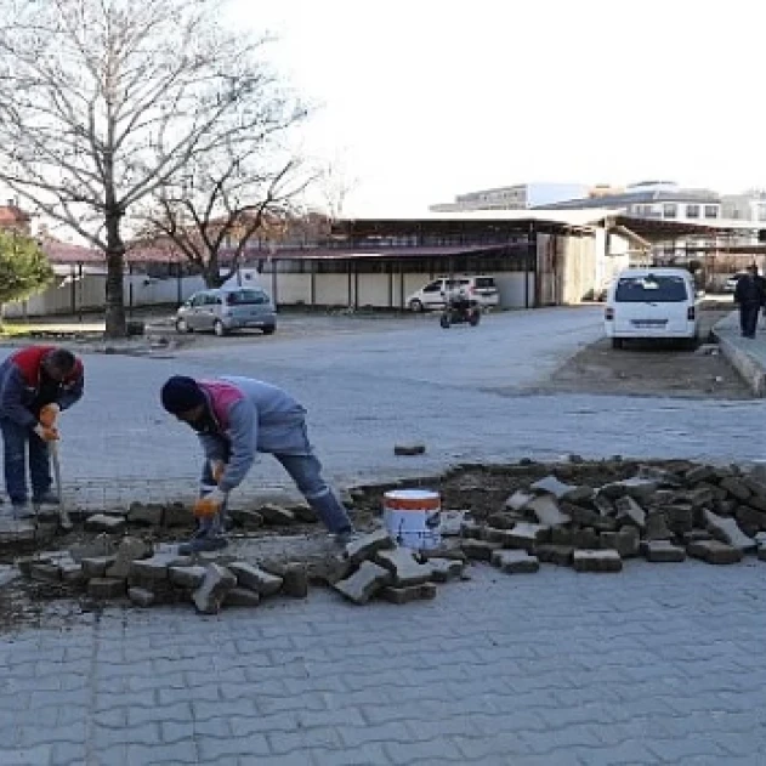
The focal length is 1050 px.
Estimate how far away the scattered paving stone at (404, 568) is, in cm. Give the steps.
Edge pixels: (382, 550), (423, 583)
True size ~ 27.9 cm
Apparent size = sqrt((423 - 382)**2 + (583 - 550)**2) = 53 px
Distance from the camera = focal length * true size / apparent size = 1050 * 27.9 / 53 = 552.7 cm
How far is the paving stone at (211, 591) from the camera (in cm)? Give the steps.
Edge pixels: (224, 566), (203, 614)
True size ~ 26.1 cm
Apparent size = sqrt((224 - 203)**2 + (614 - 566)**2) = 52 px
Distance from the camera = focal length * true size / apparent size = 1050 * 26.1 / 52 = 527.0 cm
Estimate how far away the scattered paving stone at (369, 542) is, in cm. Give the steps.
Edge pixels: (344, 550), (393, 538)
True size ~ 27.1 cm
Apparent size = sqrt((393 - 344)**2 + (550 - 538)**2) = 50 px
Distance from the camera = focal length * true size / apparent size = 1050 * 27.1 / 50 = 569.1 cm
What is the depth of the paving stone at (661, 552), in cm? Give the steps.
Edge pixels: (642, 550), (686, 551)
True size ~ 24.9 cm
Apparent size = sqrt((686 - 642)**2 + (551 - 550)**2) = 44 px
Distance from the camera = focal length * true size / apparent size = 1050 * 24.9 / 44 = 594.2 cm
